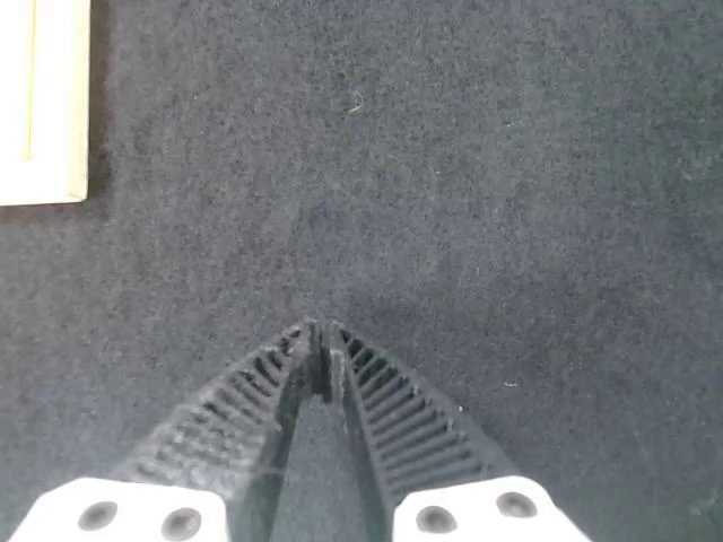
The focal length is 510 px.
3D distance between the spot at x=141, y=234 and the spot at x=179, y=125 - 3.3 centimeters.
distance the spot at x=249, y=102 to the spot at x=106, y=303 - 7.0 centimeters.
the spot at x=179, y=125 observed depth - 14.8 centimeters.
